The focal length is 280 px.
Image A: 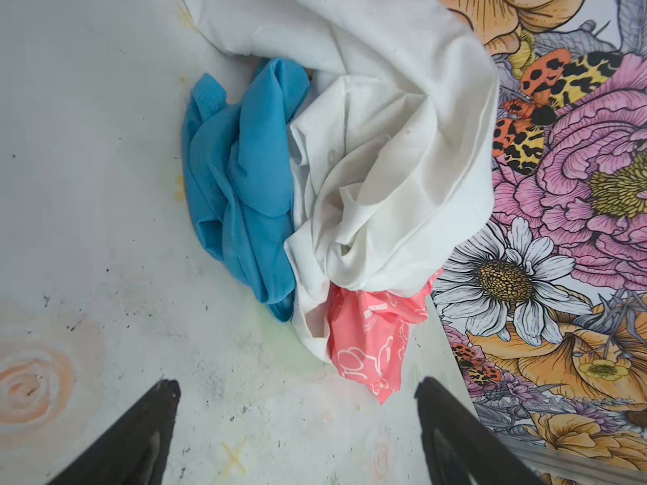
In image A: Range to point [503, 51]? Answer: 38.7 cm
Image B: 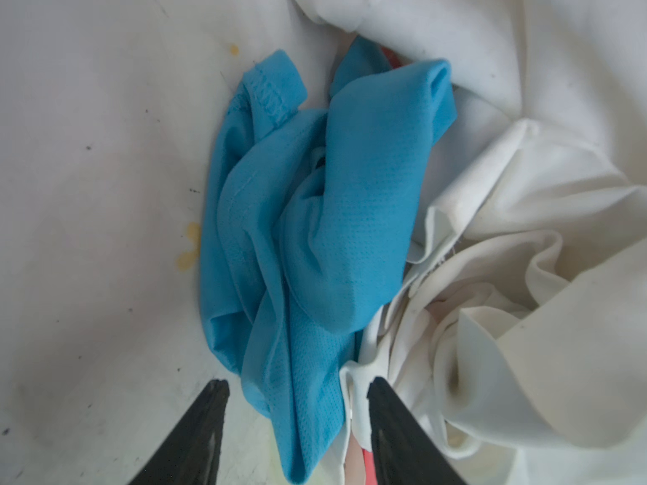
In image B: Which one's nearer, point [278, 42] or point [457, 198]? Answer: point [457, 198]
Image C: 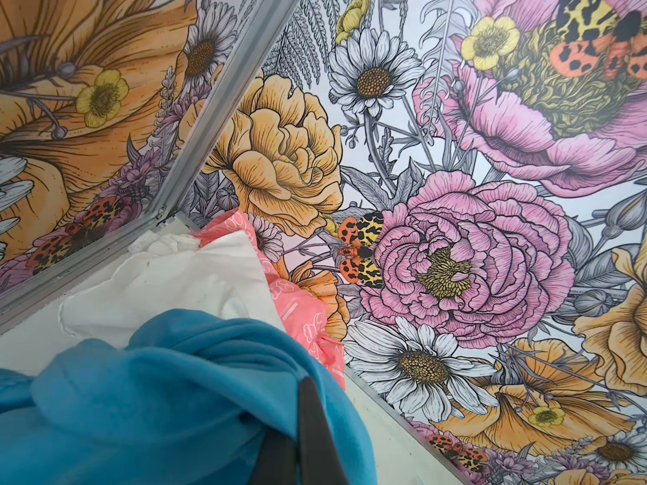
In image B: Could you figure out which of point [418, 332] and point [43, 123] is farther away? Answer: point [418, 332]
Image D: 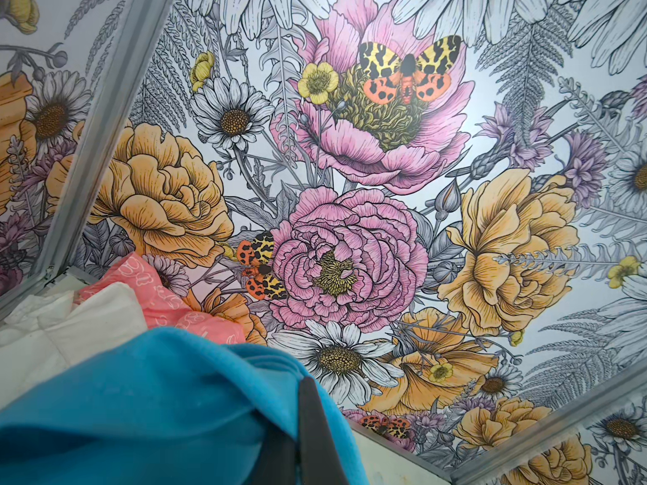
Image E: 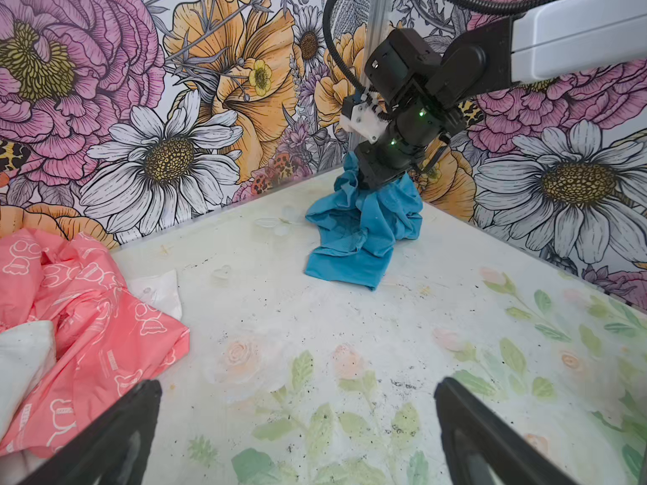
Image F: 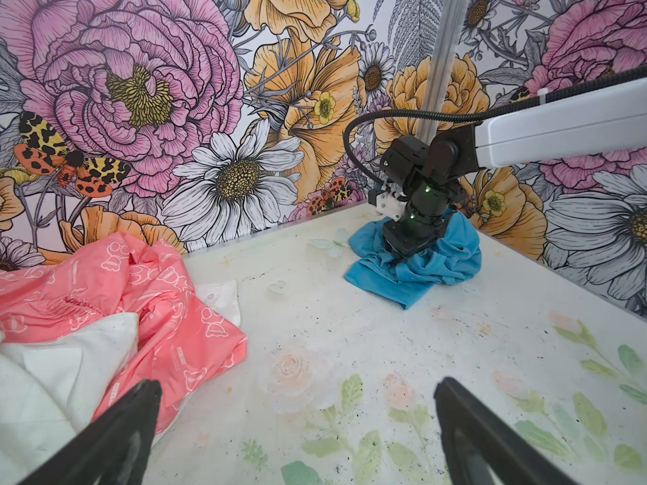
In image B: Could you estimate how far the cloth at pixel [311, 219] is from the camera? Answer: 9.9 cm
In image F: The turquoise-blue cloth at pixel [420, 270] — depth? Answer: 52.9 cm
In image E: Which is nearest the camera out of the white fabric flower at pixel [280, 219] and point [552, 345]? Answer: point [552, 345]
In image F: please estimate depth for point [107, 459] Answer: 6.4 cm
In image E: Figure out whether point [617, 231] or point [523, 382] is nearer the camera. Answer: point [523, 382]
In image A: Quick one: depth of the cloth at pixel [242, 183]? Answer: 18.4 cm
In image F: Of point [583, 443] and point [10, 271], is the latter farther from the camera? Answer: yes
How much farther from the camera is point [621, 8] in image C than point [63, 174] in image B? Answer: 28.5 cm
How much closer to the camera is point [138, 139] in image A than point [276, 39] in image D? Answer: 25.1 cm
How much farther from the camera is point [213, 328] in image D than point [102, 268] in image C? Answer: 10.6 cm
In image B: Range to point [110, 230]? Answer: 8.7 cm
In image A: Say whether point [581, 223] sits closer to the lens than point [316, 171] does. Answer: no
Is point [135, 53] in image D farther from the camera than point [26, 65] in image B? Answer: yes
